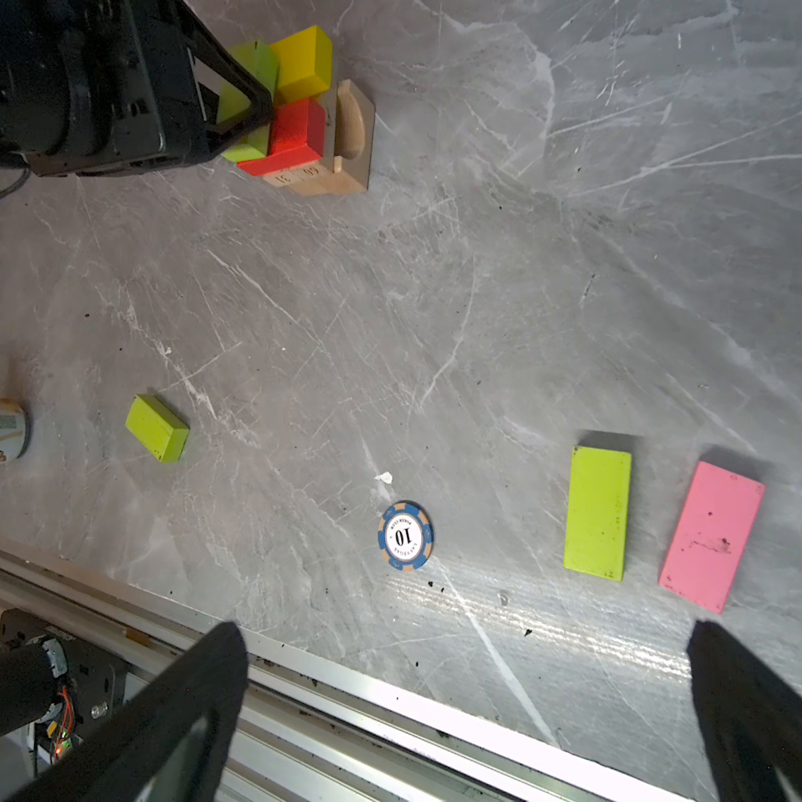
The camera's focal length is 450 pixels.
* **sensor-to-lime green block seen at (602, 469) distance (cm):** 23
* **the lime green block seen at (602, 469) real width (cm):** 3
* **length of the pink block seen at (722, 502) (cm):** 6
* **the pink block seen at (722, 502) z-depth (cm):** 21
